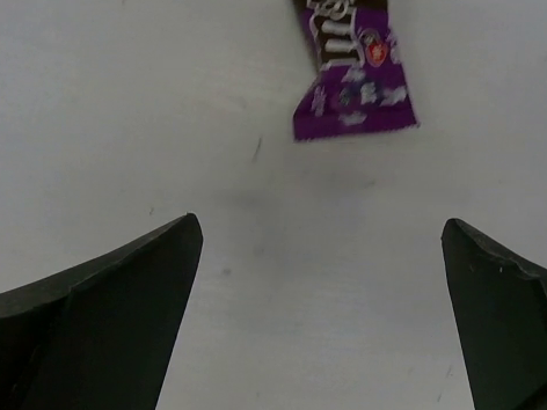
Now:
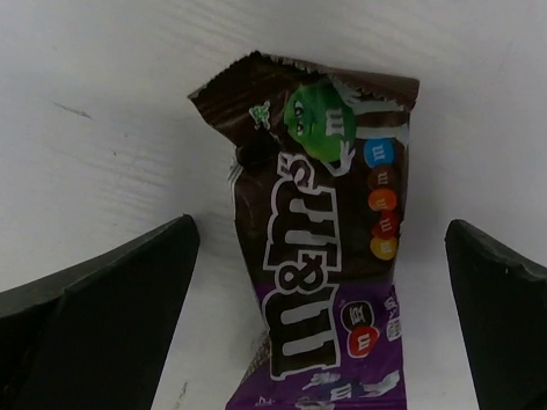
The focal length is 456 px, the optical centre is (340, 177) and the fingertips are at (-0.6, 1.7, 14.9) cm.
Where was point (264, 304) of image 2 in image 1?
[311, 21]
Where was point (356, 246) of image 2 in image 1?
out of view
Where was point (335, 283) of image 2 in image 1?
[353, 7]
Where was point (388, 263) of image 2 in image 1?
out of view
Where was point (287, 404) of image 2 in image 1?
[335, 112]
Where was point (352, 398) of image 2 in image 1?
[377, 104]
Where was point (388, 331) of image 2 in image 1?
[392, 57]
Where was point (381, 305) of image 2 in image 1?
[384, 32]
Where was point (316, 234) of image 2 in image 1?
out of view
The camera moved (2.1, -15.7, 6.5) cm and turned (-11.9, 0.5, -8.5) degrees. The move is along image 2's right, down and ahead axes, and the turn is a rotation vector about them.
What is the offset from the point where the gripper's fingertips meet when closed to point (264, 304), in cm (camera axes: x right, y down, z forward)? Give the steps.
Match in image 1: (311, 21)
Lens distortion: small
Without the rotation = (311, 21) rotated by (11.9, -0.5, 8.5) degrees = (337, -98)
Parallax in y = -98 - 304 = -402 px
Pixels from centre = -98 - 177 = -275 px
Depth = (focal length * move down - pixels from centre * move ahead) / parallax = (456 * (-15.7) - (-275) * 6.5) / (-402) = (-7159.2 - (-1787.5)) / (-402) = -5371.7 / (-402) = 13.4 cm
Right of the camera = (x - centre x) * depth / focal length = (264 - 340) * 13.4 / 456 = -2.2 cm
Down from the camera = (y - centre y) * depth / focal length = (304 - 177) * 13.4 / 456 = 3.7 cm
From the fingertips = (right, down, depth) - fingertips = (-2.2, 3.7, 13.4) - (-0.6, 1.7, 14.9) = (-1.6, 2.0, -1.5) cm
Between the fingers? maybe
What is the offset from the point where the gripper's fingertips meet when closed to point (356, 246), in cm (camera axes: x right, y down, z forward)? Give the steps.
Match in image 1: out of view, so can't triangulate
Depth by eye ≈ 13.5 cm
Right of the camera = (x - centre x) * depth / focal length = (356 - 340) * 13.5 / 456 = 0.5 cm
Down from the camera = (y - centre y) * depth / focal length = (246 - 177) * 13.5 / 456 = 2.0 cm
From the fingertips = (right, down, depth) - fingertips = (0.5, 2.0, 13.5) - (-0.6, 1.7, 14.9) = (1.1, 0.3, -1.4) cm
Between the fingers? yes
